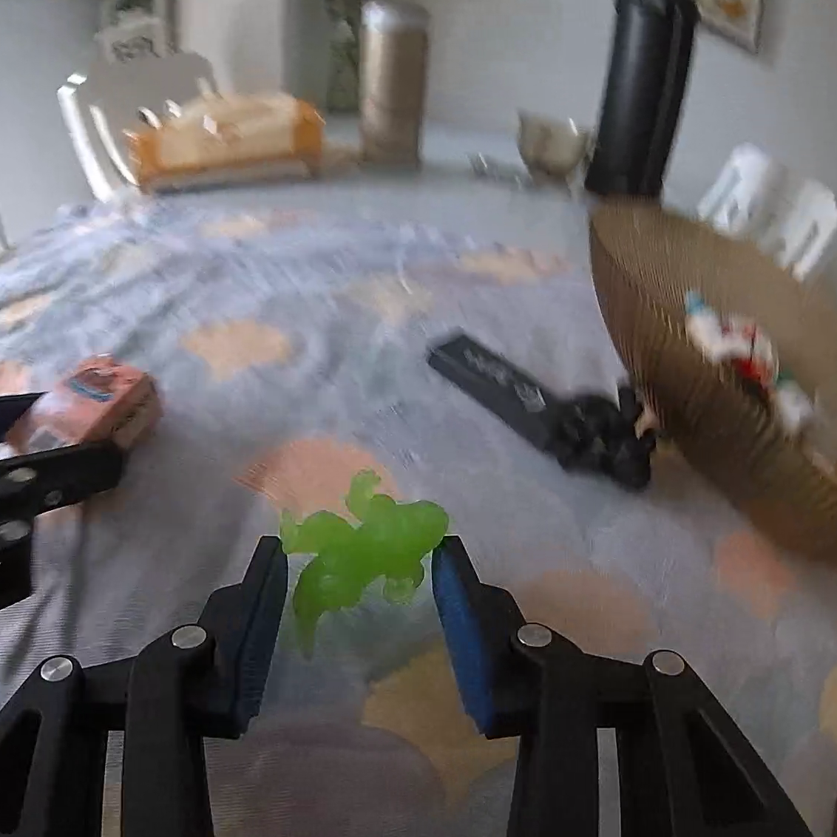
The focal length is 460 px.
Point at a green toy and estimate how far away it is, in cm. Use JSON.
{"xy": [392, 540], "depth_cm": 11.2}
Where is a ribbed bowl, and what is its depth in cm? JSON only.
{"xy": [639, 250], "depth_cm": 22.1}
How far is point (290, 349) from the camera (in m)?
0.21
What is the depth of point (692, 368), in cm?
11.0
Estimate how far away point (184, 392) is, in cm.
18.8
